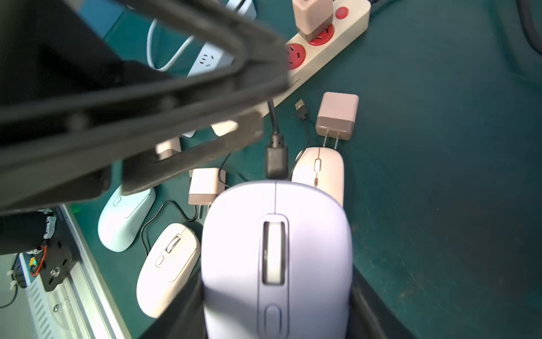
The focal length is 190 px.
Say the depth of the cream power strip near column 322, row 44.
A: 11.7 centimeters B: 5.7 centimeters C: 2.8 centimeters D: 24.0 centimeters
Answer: D
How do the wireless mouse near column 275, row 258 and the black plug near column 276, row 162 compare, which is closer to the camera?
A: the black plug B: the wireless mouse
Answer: B
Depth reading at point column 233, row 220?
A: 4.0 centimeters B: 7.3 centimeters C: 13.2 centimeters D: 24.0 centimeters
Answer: B
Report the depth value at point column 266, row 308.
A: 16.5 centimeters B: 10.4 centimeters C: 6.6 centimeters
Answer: C
